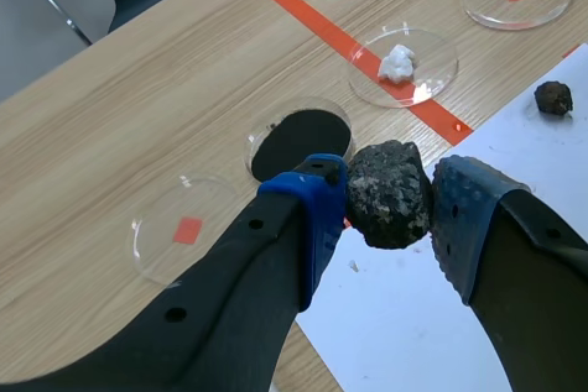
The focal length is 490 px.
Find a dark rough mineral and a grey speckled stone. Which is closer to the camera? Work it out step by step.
Dark rough mineral: pixel (551, 95), depth ≈ 33.1 cm
Grey speckled stone: pixel (389, 189), depth ≈ 12.9 cm
Compare the depths: 12.9 < 33.1
Closer to the camera: grey speckled stone
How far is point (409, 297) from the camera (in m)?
0.296
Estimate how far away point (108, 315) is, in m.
0.340
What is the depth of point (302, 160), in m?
0.370
